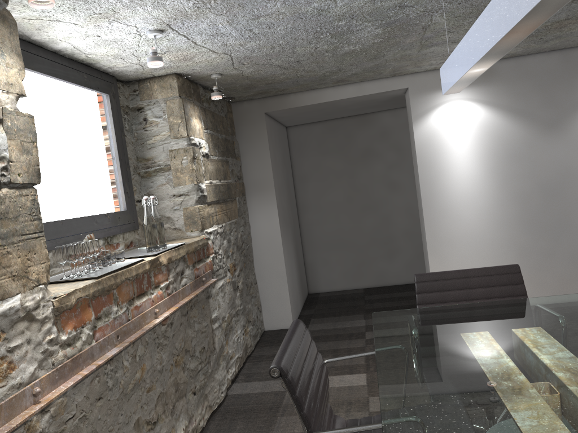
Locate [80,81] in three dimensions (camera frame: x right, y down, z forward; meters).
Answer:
(-1.13, -0.74, 2.72)

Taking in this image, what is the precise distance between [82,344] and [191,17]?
1485 mm

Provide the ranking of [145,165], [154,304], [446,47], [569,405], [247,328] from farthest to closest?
[247,328] > [446,47] > [145,165] > [154,304] > [569,405]

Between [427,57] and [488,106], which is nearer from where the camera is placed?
[427,57]

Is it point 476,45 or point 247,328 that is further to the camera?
point 247,328

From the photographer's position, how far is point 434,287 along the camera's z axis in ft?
7.60

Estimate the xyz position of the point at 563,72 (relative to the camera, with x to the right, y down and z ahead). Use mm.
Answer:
(2288, -1204, 4179)

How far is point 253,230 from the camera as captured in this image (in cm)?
466

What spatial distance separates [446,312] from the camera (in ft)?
6.98

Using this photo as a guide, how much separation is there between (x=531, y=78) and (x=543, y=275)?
1.69 metres

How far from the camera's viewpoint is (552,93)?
420cm

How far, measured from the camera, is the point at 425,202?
442cm

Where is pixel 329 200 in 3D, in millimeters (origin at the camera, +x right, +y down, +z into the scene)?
(476, -183, 5900)

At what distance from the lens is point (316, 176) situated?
19.4 ft

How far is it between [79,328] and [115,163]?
149 centimetres

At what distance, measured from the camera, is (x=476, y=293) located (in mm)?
2276

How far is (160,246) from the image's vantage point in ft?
8.84

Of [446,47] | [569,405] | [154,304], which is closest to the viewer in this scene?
[569,405]

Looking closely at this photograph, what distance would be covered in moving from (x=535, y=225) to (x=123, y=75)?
3.51 meters

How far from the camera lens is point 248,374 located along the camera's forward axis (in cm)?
367

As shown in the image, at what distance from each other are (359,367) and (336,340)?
66 centimetres

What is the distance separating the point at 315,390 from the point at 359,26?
2022 mm

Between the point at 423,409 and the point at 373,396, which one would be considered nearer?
the point at 423,409
